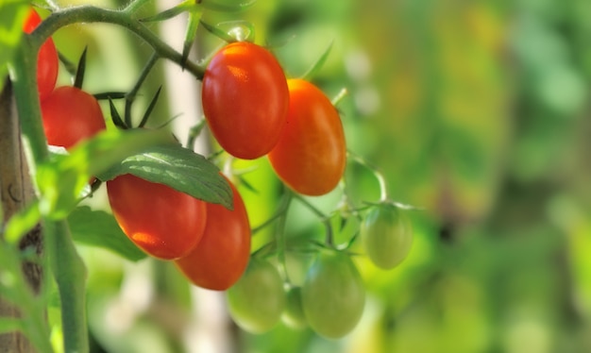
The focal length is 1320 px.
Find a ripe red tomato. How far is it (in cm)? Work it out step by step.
Position in the image: (244, 99)
Edges: (240, 42), (250, 159)
Size in the image = √((250 − 240)² + (159 − 42)²) = 117 px
True size ≈ 3.9 cm
Distance from the camera = focal length × true size / size in the image = 1320 × 3.9 / 117 = 44.0 cm
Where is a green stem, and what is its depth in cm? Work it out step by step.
Position in the image: (113, 20)
Edges: (51, 14), (204, 69)
Size in the image = √((204 − 51)² + (69 − 14)²) = 163 px
True size ≈ 5.1 cm
Distance from the camera = focal length × true size / size in the image = 1320 × 5.1 / 163 = 41.3 cm
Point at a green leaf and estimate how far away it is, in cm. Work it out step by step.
Position in the image: (177, 173)
Edges: (97, 174), (228, 186)
Size in the image = √((228 − 97)² + (186 − 174)²) = 132 px
True size ≈ 4.2 cm
Distance from the camera = focal length × true size / size in the image = 1320 × 4.2 / 132 = 42.0 cm
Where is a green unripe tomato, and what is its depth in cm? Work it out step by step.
Position in the image: (333, 294)
Edges: (332, 338), (333, 250)
Size in the image = √((333 − 332)² + (338 − 250)²) = 88 px
True size ≈ 3.4 cm
Distance from the camera = focal length × true size / size in the image = 1320 × 3.4 / 88 = 51.0 cm
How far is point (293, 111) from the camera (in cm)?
46.7
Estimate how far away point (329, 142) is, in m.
0.46
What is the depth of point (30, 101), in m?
0.39
